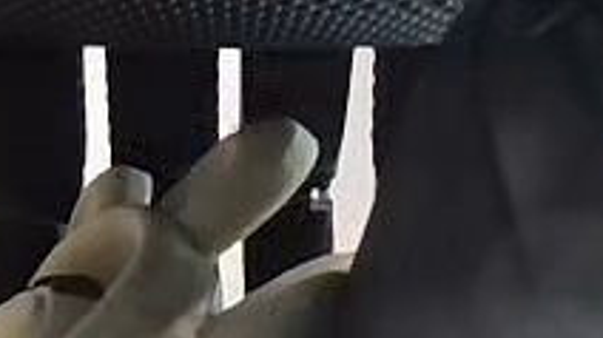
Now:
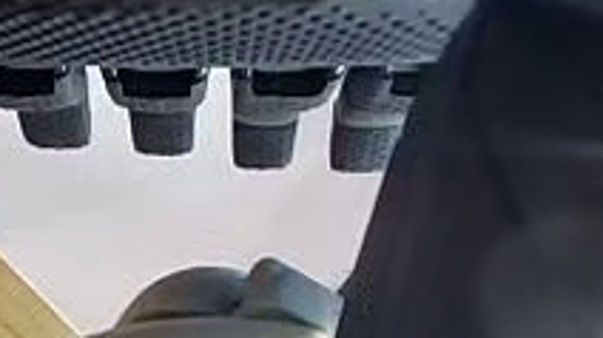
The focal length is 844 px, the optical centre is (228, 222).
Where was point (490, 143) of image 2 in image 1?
on the gripper
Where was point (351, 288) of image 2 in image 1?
on the gripper
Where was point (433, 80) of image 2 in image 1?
on the gripper
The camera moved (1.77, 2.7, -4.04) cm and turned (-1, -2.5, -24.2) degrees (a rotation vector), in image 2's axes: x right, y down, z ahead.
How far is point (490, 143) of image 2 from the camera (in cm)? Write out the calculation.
In image 1: it moves with the camera, so can't triangulate
Estimated depth ≈ 5.7 cm
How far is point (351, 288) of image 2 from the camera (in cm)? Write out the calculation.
In image 1: it moves with the camera, so can't triangulate
Estimated depth ≈ 6.5 cm
